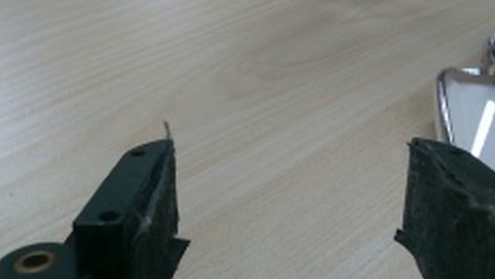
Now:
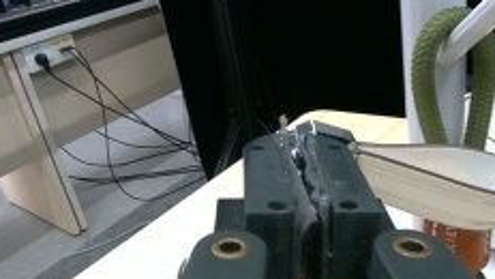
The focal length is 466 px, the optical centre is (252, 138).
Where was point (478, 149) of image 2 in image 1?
out of view
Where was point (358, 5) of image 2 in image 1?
out of view
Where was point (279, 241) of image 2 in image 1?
on the gripper
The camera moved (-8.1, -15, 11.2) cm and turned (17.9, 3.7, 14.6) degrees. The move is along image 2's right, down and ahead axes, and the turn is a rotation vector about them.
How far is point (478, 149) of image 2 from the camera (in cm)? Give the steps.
In image 1: out of view, so can't triangulate
Depth by eye: about 14.7 cm
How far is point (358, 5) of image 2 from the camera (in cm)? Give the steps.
In image 1: out of view, so can't triangulate
Depth by eye: about 109.4 cm
